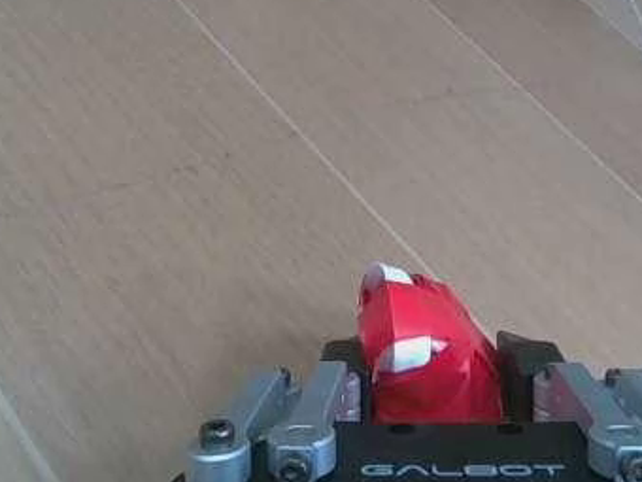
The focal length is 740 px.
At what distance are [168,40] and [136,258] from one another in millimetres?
104

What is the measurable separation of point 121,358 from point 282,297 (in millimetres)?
52

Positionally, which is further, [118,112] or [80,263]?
[118,112]

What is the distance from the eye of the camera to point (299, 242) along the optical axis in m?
0.252

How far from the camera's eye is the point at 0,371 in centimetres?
19.5

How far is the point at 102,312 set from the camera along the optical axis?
213 millimetres

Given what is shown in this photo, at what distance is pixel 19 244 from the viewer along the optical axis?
21.7 cm

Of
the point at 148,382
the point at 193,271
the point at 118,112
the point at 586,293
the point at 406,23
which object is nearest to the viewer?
the point at 148,382

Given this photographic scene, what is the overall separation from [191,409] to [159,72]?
131mm

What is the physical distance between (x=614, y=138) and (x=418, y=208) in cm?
14.4

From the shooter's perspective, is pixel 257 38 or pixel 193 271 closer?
pixel 193 271

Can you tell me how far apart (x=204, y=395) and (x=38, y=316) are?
0.160 ft

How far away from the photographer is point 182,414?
0.204 m

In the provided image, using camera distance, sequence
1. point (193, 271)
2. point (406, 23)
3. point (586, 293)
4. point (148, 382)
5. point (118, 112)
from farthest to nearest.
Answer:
point (406, 23) → point (586, 293) → point (118, 112) → point (193, 271) → point (148, 382)

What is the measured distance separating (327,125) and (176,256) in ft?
0.298

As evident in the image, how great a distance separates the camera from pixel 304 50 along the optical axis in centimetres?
31.6

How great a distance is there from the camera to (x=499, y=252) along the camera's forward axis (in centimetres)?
28.3

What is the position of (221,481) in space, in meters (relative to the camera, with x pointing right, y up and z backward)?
(-0.015, -0.038, -0.122)

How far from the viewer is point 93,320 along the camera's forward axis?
211 mm

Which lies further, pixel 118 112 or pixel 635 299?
pixel 635 299

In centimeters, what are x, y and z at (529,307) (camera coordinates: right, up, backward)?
(7.8, -2.4, -27.1)

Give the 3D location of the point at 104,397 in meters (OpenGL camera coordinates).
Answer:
(-0.055, -0.040, -0.199)

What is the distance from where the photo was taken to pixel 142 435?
7.75 inches
